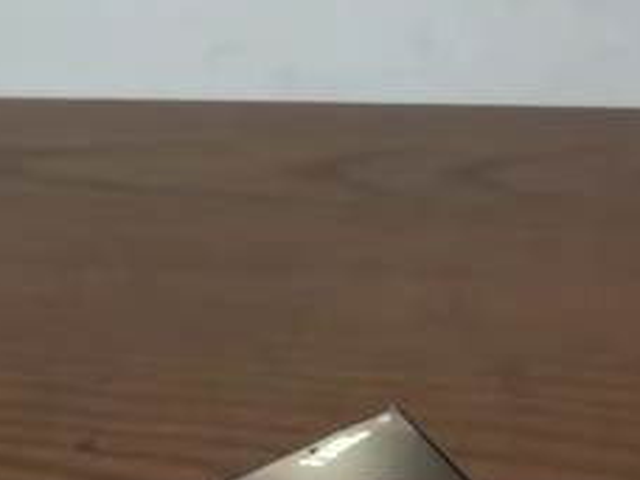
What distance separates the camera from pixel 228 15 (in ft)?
1.953

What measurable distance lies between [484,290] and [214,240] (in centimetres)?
13.9

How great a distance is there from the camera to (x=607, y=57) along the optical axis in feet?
1.951

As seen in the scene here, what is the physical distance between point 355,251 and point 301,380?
4.00 inches

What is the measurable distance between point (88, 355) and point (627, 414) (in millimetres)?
222

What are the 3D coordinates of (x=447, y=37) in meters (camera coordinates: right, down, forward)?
(0.084, -0.131, 0.594)

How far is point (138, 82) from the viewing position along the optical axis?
62.4cm

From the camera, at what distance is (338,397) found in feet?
1.197

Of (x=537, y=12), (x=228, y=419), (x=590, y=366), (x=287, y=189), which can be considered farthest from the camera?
(x=537, y=12)

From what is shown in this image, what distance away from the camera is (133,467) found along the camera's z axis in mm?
332

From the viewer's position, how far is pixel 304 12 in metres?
0.591

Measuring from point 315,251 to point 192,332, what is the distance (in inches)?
3.37

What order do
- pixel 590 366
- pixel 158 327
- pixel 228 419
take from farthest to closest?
pixel 158 327, pixel 590 366, pixel 228 419

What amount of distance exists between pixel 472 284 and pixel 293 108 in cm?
22.9

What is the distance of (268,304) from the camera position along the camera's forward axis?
419mm

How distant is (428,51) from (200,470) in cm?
35.8

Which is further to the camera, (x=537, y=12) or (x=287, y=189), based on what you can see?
(x=537, y=12)

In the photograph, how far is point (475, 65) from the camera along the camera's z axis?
60.3 cm

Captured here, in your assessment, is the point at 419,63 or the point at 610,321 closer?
the point at 610,321

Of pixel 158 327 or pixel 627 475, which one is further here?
pixel 158 327

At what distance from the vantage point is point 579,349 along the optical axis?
38.9 cm

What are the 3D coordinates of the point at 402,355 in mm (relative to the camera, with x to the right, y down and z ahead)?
(36, 49, 388)

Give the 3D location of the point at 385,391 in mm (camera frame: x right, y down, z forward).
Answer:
(27, 61, 366)
